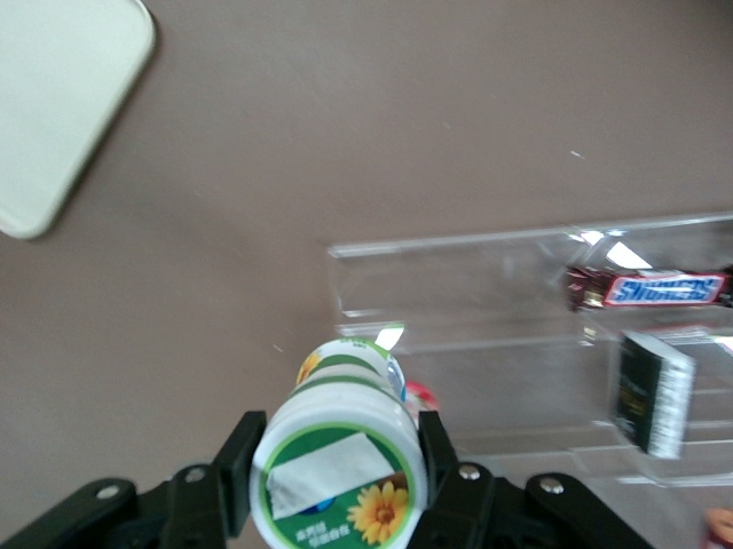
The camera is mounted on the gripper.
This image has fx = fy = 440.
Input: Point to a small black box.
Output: (653, 391)
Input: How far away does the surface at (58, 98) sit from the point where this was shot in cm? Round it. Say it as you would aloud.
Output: forty-three centimetres
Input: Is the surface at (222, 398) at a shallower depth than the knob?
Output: knob not visible
